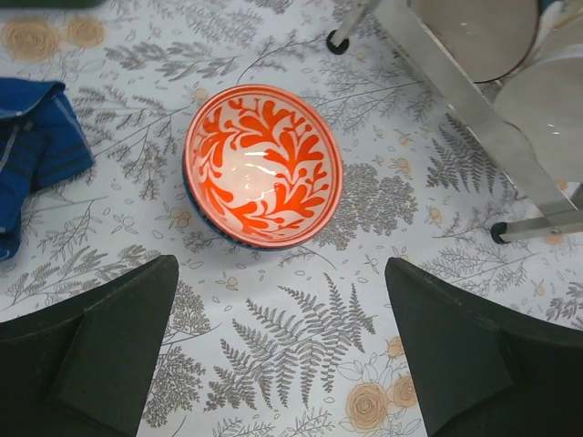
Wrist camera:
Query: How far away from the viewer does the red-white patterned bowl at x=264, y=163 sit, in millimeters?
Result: 287
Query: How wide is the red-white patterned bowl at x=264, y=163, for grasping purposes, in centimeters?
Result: 11.3
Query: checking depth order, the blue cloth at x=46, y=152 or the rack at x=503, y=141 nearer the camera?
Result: blue cloth
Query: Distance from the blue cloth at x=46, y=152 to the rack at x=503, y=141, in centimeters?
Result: 36.7
